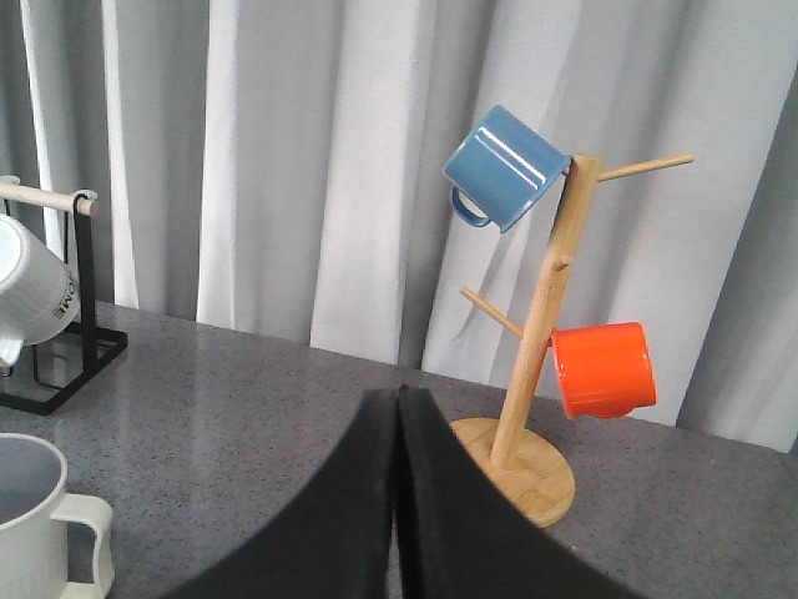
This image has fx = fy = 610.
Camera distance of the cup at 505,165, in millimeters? 429 mm
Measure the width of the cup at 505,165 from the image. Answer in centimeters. 6.5 cm
